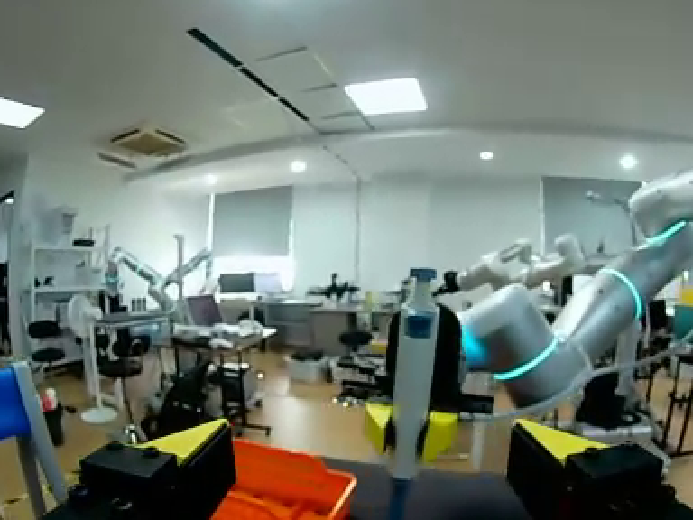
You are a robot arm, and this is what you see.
Quick sanity check: the point at (336, 405) more than 20 feet out from the camera?
=> No
Is the distance from the camera to the point at (228, 201) greater than the distance to the point at (639, 399)?
=> Yes
Can you tell me whether the point at (83, 304) or the point at (105, 248) is closer to the camera?
=> That would be the point at (83, 304).
Give the depth of the point at (491, 157) relative to the camera. Measure in feet.
=> Its depth is about 13.9 feet.
Let me check the distance from the point at (336, 405) to the point at (491, 157). Measure in feet.
=> About 10.7 feet apart.
Give the depth of the point at (224, 147) relative to the camera. Measure in feet.
=> It's 14.2 feet away.
